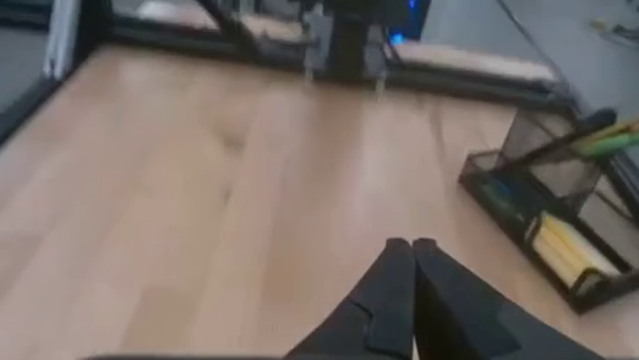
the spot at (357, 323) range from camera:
6.6 cm
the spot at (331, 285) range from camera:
41.4 cm
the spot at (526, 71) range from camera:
82.5 cm
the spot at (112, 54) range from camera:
68.3 cm
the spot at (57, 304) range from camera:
36.9 cm
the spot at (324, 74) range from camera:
70.7 cm
